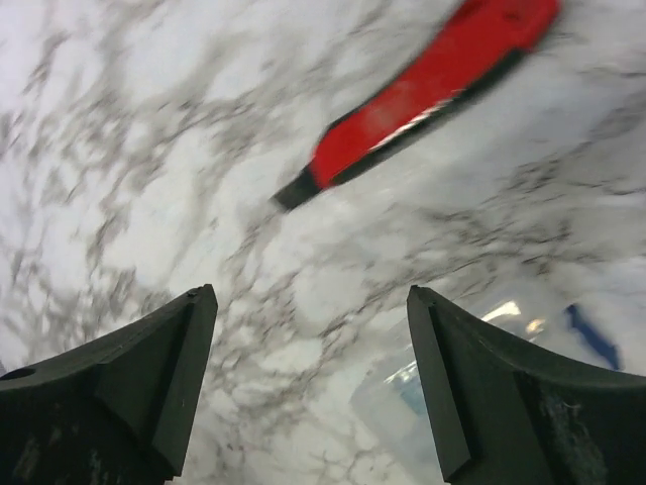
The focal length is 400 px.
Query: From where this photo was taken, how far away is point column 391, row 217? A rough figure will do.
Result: 25 cm
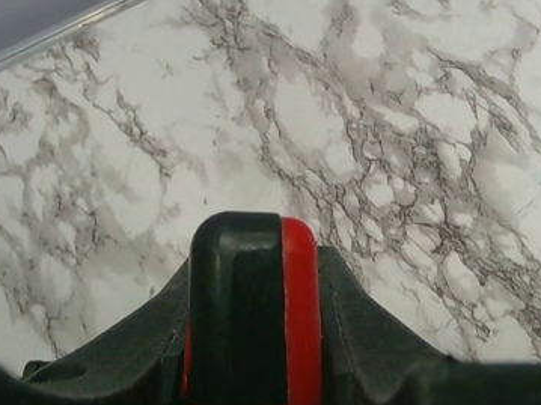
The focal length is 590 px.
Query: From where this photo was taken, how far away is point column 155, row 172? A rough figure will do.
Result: 49 cm
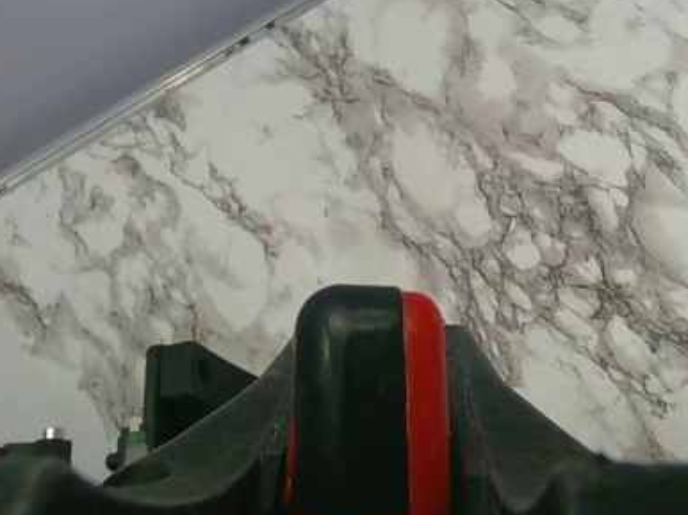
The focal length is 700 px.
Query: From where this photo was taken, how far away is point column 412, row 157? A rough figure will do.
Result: 52 cm
